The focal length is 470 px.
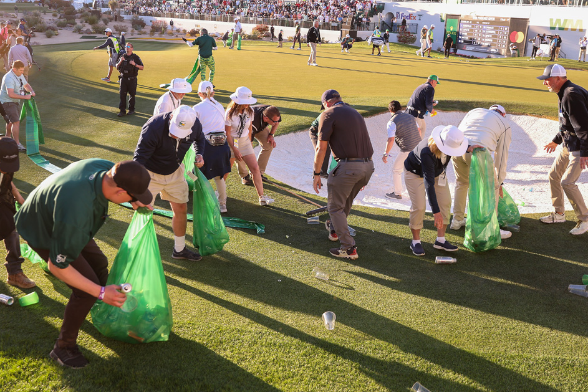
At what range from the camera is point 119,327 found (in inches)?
167

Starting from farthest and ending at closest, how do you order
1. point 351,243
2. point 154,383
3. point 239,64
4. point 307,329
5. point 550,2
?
1. point 550,2
2. point 239,64
3. point 351,243
4. point 307,329
5. point 154,383

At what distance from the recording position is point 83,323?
4618 mm

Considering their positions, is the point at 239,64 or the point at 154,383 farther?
the point at 239,64

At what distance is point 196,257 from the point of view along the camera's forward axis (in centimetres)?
622

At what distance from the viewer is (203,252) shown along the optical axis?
6202 mm

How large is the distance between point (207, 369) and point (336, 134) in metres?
3.46

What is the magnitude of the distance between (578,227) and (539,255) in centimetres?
115

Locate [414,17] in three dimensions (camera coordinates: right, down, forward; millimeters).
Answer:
(11080, -16345, 42920)

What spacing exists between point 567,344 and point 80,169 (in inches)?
187

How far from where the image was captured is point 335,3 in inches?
1820

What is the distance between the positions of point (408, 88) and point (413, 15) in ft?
95.4

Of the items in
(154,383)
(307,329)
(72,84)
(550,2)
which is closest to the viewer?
(154,383)

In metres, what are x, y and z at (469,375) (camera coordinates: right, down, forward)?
(1.55, 1.58, 4.17)

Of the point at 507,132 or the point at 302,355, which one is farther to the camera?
the point at 507,132

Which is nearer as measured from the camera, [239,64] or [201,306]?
[201,306]

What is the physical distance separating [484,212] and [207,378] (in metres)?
4.32

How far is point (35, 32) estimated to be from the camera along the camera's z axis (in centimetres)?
4229

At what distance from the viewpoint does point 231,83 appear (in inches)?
708

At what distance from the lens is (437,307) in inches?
208

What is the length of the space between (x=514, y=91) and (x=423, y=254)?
13.4 metres

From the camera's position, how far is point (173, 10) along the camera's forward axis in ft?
201

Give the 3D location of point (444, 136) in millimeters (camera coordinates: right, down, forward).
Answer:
(1866, -745, 5835)
